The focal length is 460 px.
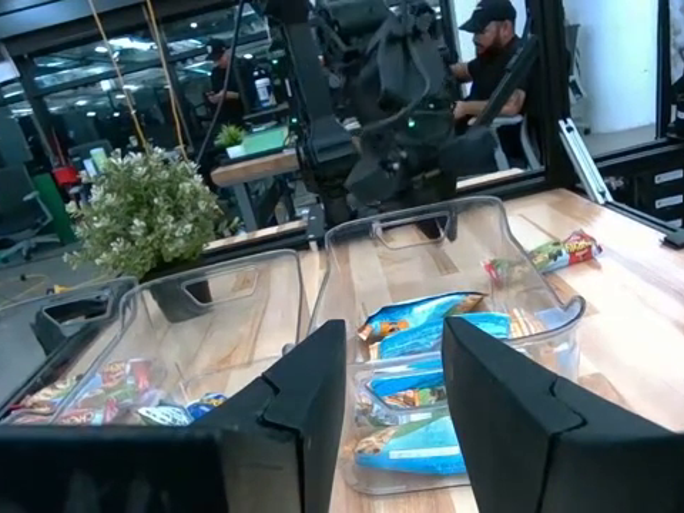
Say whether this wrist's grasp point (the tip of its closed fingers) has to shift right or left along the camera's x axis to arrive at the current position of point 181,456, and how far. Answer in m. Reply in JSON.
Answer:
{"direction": "left", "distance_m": 0.026}

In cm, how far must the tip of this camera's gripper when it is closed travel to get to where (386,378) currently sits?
25.4

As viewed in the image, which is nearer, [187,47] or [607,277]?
[607,277]

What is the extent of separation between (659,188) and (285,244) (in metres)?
0.623

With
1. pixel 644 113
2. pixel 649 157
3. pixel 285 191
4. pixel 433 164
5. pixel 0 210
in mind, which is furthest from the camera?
pixel 0 210

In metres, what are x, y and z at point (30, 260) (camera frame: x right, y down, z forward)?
(-2.552, 0.030, 3.830)

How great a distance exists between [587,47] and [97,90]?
372.0cm

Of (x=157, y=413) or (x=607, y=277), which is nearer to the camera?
(x=157, y=413)

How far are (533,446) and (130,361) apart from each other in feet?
1.384

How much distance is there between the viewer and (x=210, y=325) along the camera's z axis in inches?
22.81

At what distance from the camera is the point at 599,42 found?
333.8 cm

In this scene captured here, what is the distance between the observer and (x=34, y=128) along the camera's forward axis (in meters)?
3.600

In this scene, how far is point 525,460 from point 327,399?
0.103 ft

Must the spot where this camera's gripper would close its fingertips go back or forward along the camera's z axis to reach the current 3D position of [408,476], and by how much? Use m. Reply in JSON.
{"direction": "forward", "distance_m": 0.177}

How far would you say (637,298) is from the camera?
16.13 inches

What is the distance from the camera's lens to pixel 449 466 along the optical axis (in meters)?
0.281

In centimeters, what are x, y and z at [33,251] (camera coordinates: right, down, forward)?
(-250.6, -3.9, 379.5)

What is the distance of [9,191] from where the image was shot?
3662 millimetres

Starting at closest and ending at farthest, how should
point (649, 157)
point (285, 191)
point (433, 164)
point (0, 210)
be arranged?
1. point (433, 164)
2. point (649, 157)
3. point (285, 191)
4. point (0, 210)

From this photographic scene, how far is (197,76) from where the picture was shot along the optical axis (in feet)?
11.255

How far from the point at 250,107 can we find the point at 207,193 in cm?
290.1

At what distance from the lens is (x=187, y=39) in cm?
337.8

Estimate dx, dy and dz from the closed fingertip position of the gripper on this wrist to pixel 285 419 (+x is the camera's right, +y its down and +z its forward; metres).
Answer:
(-0.021, 0.002, -0.048)

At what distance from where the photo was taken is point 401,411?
0.306 metres

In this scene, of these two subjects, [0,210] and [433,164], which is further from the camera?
[0,210]

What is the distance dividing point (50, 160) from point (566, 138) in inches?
156.81

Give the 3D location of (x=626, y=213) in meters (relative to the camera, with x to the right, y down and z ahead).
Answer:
(0.372, -0.057, 0.589)
